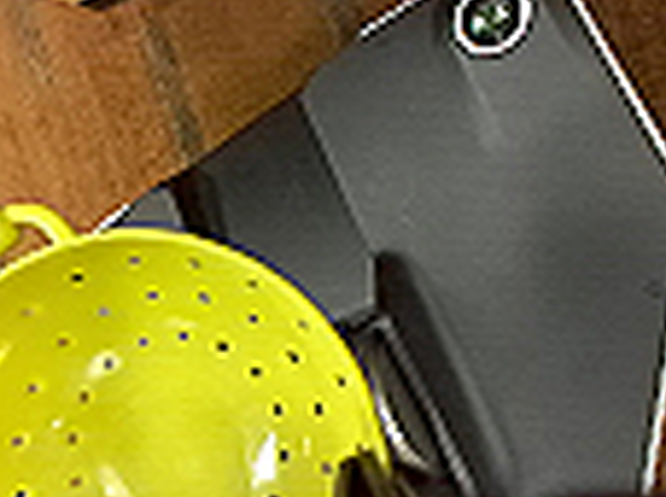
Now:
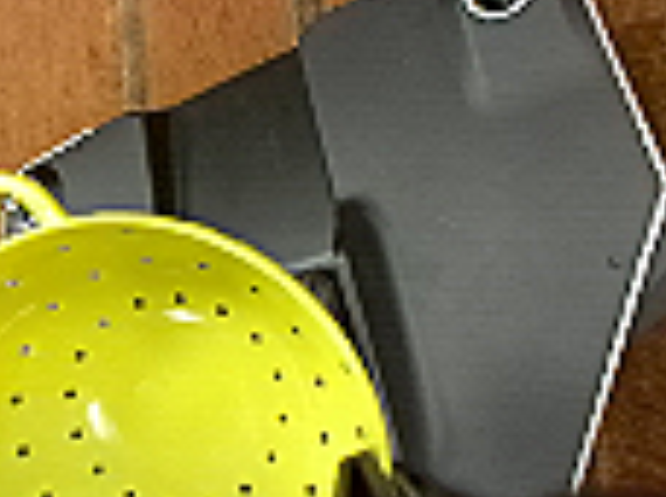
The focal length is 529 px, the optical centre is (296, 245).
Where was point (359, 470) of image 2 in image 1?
on the gripper
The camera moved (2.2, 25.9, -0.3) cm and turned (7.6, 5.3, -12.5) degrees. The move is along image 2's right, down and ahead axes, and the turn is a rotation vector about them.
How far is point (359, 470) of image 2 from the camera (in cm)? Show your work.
In image 1: it moves with the camera, so can't triangulate
Depth by eye ≈ 11.0 cm
